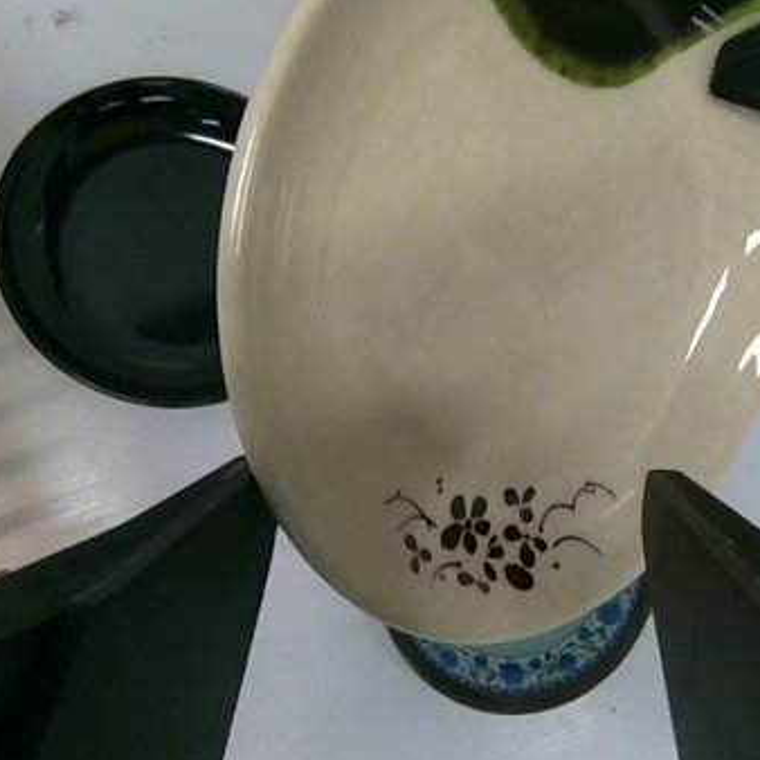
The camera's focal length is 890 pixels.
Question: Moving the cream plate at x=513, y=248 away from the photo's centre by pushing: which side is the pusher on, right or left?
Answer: left

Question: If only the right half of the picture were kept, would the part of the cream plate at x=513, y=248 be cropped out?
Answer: no

